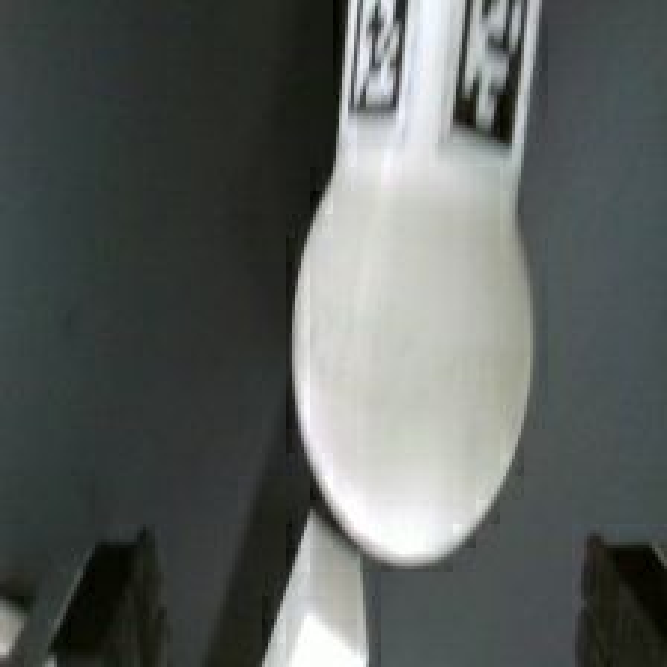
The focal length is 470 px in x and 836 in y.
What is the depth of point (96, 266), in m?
0.149
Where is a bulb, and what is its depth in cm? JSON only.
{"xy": [412, 340], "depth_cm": 9.5}
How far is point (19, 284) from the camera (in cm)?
14.8
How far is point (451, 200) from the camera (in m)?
0.099
